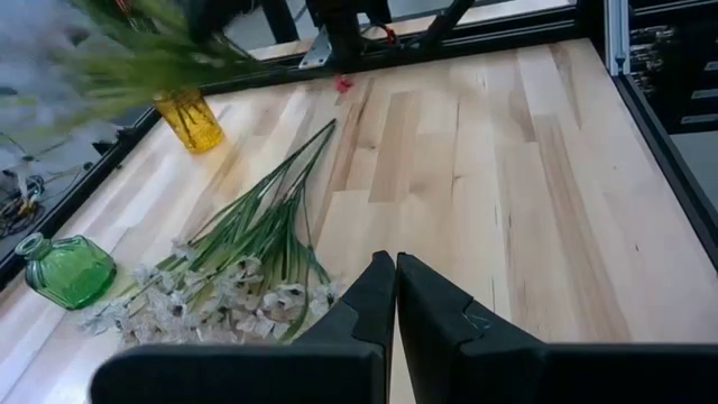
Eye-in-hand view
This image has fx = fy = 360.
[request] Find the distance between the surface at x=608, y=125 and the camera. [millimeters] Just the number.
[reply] 380
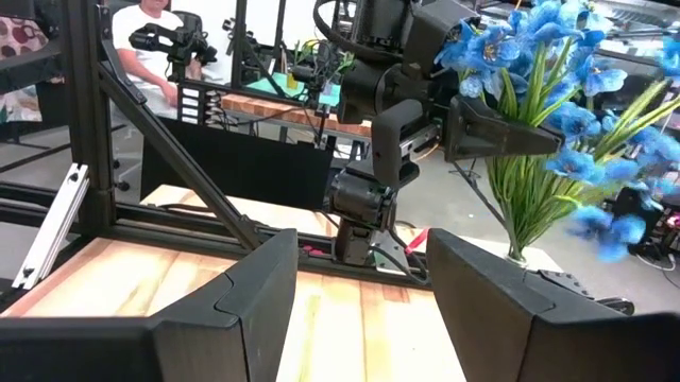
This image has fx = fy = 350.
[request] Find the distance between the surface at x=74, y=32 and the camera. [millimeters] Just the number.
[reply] 371
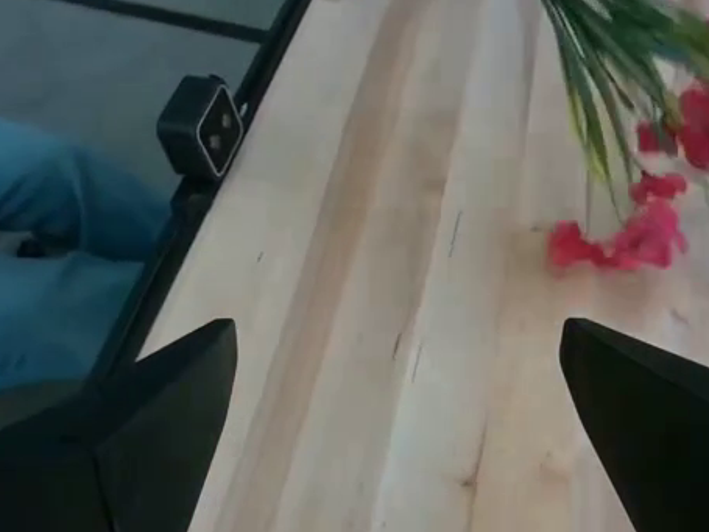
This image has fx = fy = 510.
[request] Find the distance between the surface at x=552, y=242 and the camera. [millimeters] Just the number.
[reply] 305
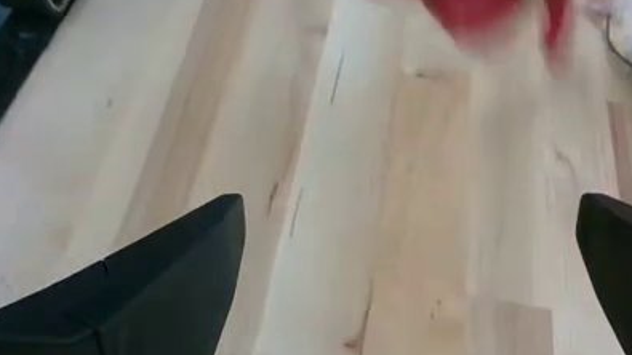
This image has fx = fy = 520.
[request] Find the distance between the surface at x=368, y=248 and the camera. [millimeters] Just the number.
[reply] 248
